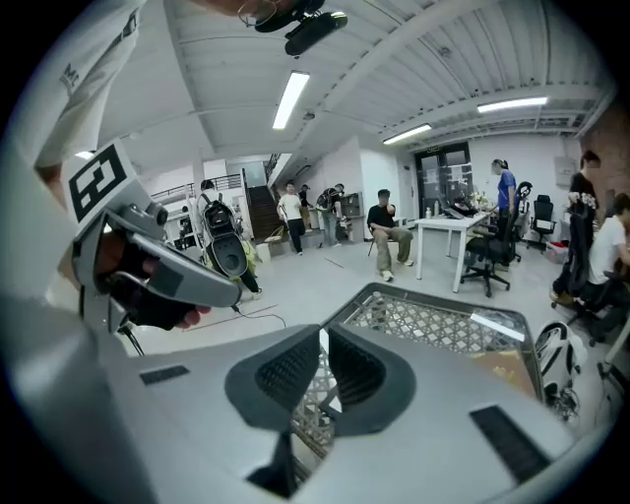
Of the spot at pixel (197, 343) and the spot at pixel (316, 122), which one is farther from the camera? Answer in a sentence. Out of the spot at pixel (316, 122) and the spot at pixel (197, 343), the one further from the camera is the spot at pixel (316, 122).
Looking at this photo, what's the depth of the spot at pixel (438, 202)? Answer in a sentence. In camera coordinates, the spot at pixel (438, 202) has a depth of 1.61 meters.
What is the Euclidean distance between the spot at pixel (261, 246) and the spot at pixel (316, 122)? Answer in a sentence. The distance of the spot at pixel (261, 246) from the spot at pixel (316, 122) is about 2.75 meters.
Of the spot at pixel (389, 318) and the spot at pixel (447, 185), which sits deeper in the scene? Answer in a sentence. Checking the spot at pixel (389, 318) against the spot at pixel (447, 185), the farther from the camera turns out to be the spot at pixel (447, 185).
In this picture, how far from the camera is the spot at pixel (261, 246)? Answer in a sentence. The photo places the spot at pixel (261, 246) at a depth of 3.18 meters.
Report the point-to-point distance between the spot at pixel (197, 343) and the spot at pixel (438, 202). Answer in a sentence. The segment joining the spot at pixel (197, 343) and the spot at pixel (438, 202) has a length of 3.25 meters.
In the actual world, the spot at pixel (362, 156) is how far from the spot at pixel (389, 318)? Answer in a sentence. The vector from the spot at pixel (362, 156) to the spot at pixel (389, 318) has a length of 3.82 meters.
